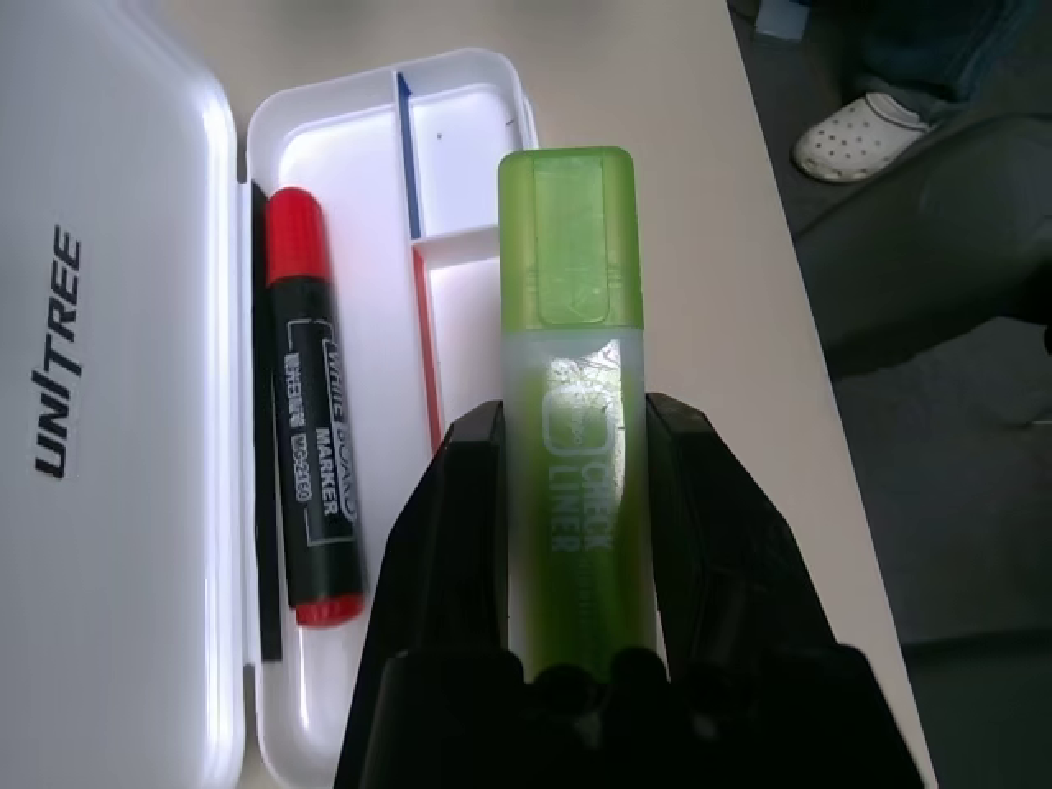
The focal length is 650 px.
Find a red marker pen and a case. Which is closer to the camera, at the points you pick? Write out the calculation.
Red marker pen: pixel (316, 469), depth ≈ 16.5 cm
Case: pixel (129, 571), depth ≈ 13.6 cm
Depths: 13.6 < 16.5
Answer: case
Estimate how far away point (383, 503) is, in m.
0.17
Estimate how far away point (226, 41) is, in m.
0.23
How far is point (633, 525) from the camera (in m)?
0.10
